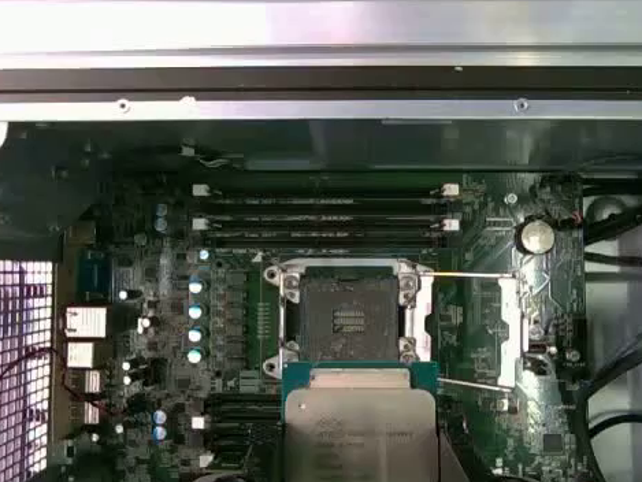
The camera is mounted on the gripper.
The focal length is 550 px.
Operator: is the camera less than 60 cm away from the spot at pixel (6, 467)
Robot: Yes.
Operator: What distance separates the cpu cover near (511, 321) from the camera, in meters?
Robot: 0.323
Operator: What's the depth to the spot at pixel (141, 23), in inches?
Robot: 14.0
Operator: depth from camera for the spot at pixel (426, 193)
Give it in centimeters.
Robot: 32.8
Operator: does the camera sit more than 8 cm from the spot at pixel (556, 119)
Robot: Yes.
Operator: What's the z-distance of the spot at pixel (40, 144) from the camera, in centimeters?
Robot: 23.1
